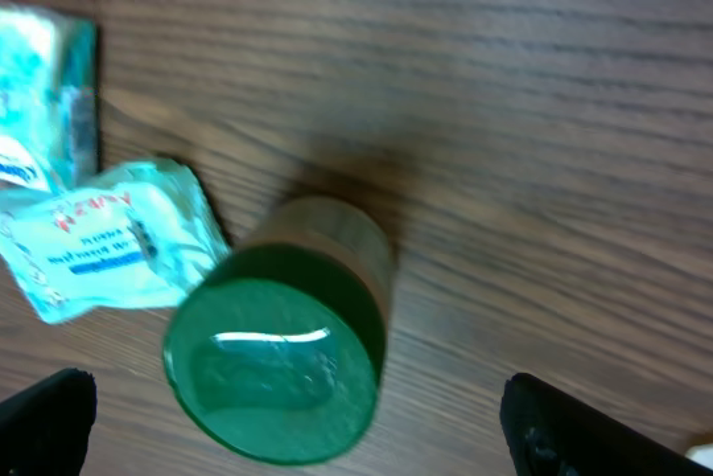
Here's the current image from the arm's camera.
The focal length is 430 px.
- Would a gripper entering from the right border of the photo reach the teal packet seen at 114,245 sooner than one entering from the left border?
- No
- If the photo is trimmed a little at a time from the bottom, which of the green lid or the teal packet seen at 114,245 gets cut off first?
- The green lid
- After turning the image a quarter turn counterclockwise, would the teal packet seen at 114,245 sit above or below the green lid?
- Below
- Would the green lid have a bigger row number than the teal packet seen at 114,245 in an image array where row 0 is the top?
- Yes
